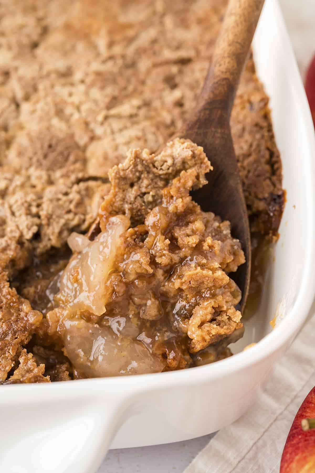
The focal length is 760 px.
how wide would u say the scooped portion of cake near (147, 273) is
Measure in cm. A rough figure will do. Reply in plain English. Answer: The physical width of the scooped portion of cake near (147, 273) comes out to 7 cm.
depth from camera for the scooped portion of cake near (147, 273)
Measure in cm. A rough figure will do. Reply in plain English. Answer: The scooped portion of cake near (147, 273) lies at roughly 31 cm from the camera.
